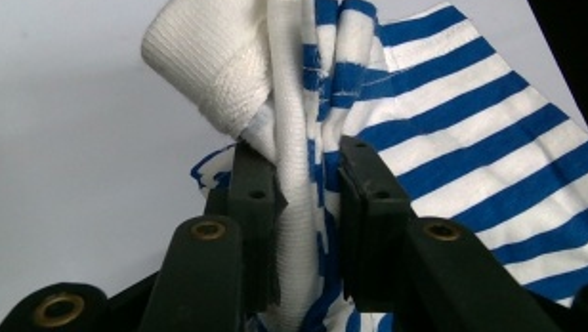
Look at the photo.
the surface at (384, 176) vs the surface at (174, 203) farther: the surface at (174, 203)
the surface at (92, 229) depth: 21.6cm
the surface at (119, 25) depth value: 24.8cm
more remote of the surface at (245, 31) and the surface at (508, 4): the surface at (508, 4)
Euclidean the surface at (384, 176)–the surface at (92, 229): 18.2cm
